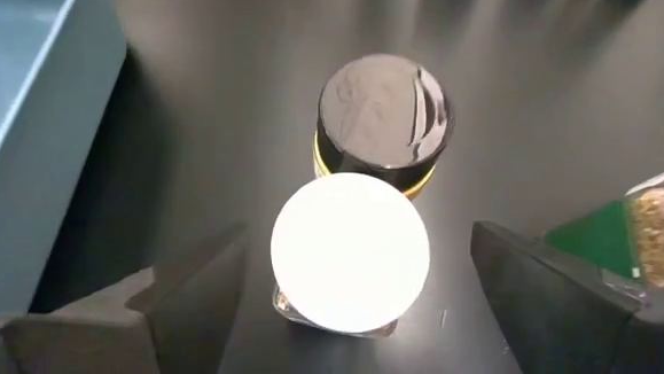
Q: Is the dark-lidded jar near 383,116 beyond where the jaws end up after a 4 cm advance along their pointing direction? Yes or no?
A: No.
Q: Tell me how far the end effector's fingertips are from the white-lidded jar near 349,251. In centimetres, please.
A: ~1.1 cm.
Q: Teleop check: in the wrist view, should I jog up or down to line up with the dark-lidded jar near 383,116, and how far in centimetres?
A: Up 3.2 cm.
Q: sideways move needed to align with the dark-lidded jar near 383,116 in centimetres?
A: Right 0.7 cm.
